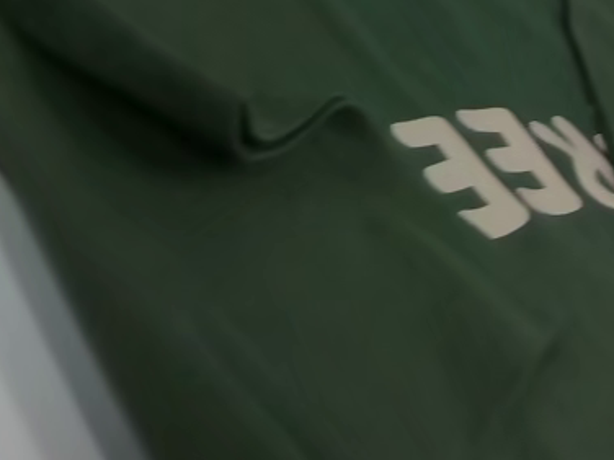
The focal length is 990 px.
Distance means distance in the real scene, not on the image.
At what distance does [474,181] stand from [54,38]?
0.154 m

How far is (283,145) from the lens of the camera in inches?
11.06

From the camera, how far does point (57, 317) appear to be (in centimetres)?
22.2

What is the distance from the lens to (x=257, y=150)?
273mm

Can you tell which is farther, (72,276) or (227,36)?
(227,36)

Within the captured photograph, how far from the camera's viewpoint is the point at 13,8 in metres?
0.260

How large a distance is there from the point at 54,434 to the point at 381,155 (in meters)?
0.153

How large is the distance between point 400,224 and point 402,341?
0.156ft

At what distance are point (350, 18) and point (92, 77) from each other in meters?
0.143

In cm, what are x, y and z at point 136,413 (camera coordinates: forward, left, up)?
(21.5, 3.6, -3.9)

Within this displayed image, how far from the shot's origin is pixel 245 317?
0.243 metres

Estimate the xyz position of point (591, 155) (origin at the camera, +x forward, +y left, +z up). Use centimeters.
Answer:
(40.6, -11.5, 3.0)

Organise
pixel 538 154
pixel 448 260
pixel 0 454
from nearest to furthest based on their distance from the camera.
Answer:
pixel 0 454 → pixel 448 260 → pixel 538 154

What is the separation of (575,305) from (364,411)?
0.361ft

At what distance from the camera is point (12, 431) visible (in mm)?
199

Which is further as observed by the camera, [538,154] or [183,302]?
[538,154]

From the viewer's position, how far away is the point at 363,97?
34.6 centimetres

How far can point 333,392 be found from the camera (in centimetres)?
24.3

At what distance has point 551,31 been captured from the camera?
468 millimetres

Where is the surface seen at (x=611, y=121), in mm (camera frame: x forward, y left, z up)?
(431, -130, 47)

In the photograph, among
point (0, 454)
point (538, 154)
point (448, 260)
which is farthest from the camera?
point (538, 154)

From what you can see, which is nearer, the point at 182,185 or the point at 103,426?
the point at 103,426

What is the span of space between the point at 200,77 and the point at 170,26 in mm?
65
